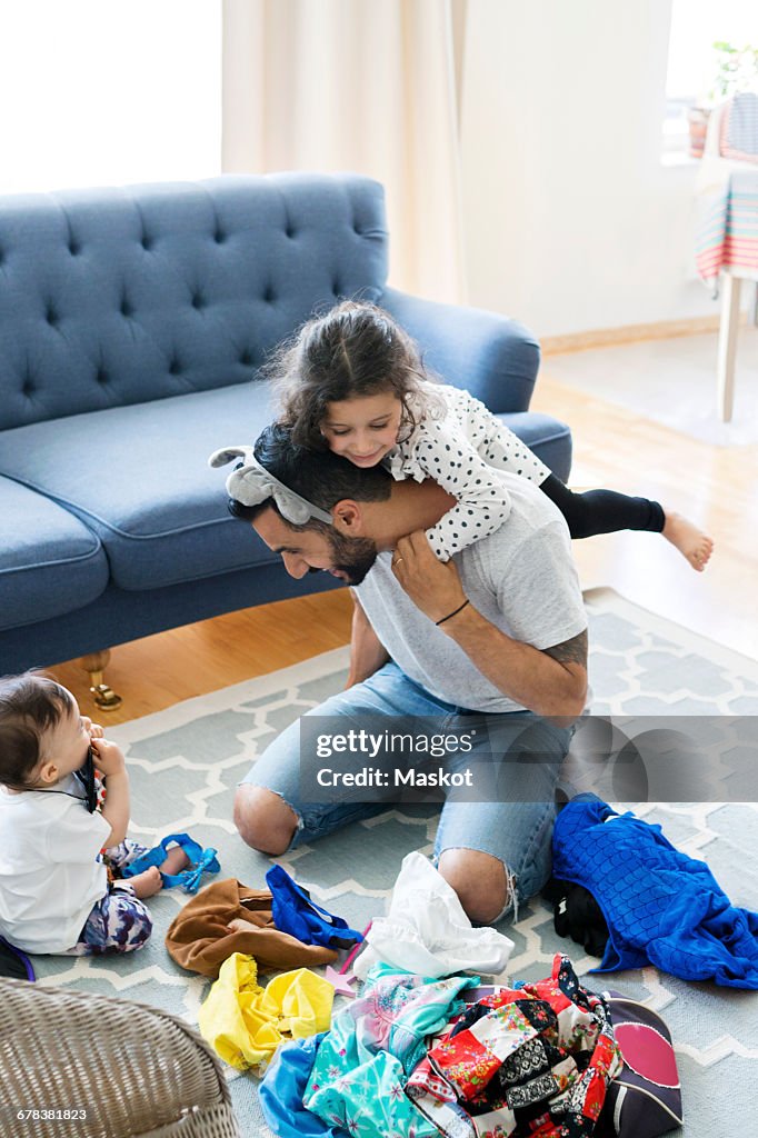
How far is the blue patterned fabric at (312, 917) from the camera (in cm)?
189.9
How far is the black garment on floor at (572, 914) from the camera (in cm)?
190.0
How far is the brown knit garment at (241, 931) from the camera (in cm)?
187.4
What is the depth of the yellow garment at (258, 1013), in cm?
174.8
